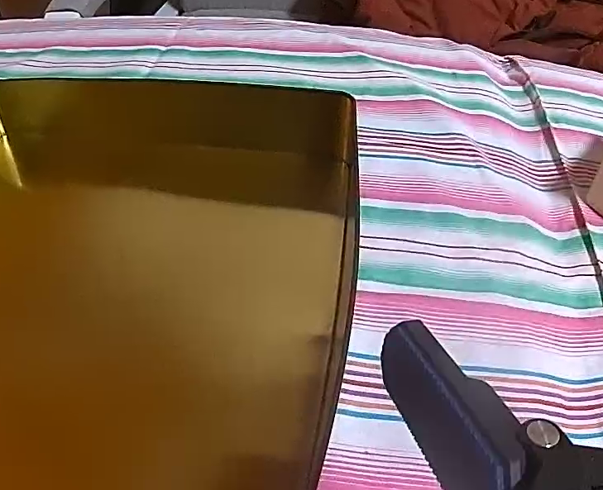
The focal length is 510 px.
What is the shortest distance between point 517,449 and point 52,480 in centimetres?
18.4

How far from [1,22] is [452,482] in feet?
2.091

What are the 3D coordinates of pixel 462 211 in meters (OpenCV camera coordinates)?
(0.097, -0.017, 0.295)

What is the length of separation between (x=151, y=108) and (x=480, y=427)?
285 millimetres

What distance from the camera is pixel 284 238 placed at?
11.09 inches

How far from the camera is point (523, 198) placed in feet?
1.008

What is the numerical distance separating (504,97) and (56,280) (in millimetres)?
367

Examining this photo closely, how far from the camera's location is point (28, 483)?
6.99 inches

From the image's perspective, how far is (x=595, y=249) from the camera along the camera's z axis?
0.279m

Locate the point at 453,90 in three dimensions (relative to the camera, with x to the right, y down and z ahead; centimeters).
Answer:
(12.7, -11.8, 38.6)

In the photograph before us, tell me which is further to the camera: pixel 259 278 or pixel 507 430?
pixel 259 278

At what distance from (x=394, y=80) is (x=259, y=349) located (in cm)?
25.0

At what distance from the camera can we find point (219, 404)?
21.5 centimetres

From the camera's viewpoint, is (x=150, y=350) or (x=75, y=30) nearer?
(x=150, y=350)

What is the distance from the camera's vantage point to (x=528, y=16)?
747 mm

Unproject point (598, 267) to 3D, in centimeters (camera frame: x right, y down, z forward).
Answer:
(18.3, 2.0, 27.2)

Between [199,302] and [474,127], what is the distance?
236 millimetres

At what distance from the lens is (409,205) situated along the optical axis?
0.981ft

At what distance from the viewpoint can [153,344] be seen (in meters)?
0.231

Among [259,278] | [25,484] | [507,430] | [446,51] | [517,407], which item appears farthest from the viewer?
[446,51]

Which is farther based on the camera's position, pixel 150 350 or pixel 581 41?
pixel 581 41

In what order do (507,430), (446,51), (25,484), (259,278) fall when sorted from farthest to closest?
(446,51), (259,278), (25,484), (507,430)

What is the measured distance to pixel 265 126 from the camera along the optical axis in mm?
308
